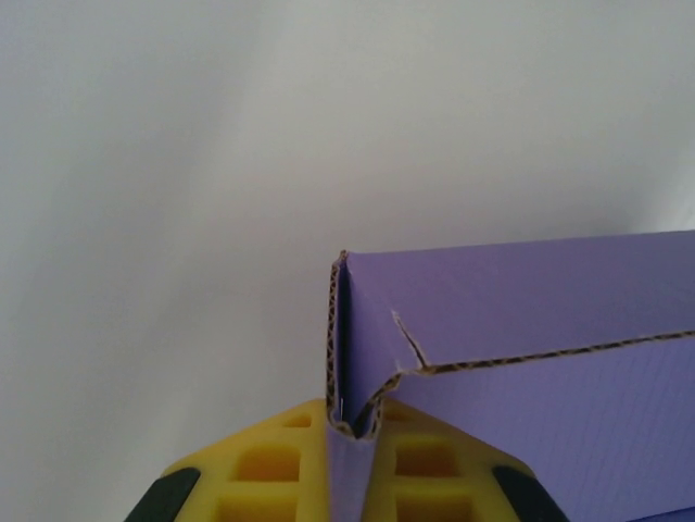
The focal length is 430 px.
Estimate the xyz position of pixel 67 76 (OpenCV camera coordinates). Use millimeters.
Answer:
(-140, -93, 214)

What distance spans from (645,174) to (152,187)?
8.72 inches

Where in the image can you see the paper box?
(522, 326)

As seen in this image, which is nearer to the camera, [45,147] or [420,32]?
[420,32]

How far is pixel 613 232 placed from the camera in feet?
0.579

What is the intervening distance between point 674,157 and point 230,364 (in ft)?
0.699

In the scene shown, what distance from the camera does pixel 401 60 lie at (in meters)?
0.190

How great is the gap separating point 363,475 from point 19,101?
0.846 feet

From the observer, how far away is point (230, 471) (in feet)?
0.205

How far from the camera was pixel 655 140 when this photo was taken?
0.174 meters

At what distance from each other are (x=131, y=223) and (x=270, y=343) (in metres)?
0.091

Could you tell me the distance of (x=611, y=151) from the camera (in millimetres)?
177

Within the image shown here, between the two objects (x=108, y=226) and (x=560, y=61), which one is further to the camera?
(x=108, y=226)

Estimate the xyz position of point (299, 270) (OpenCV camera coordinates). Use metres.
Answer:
(-0.021, 0.004, 0.198)

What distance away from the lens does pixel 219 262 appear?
8.01 inches

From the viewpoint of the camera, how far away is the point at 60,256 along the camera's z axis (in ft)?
0.708

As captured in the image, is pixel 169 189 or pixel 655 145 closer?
pixel 655 145

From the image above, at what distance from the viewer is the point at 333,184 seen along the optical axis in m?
0.195
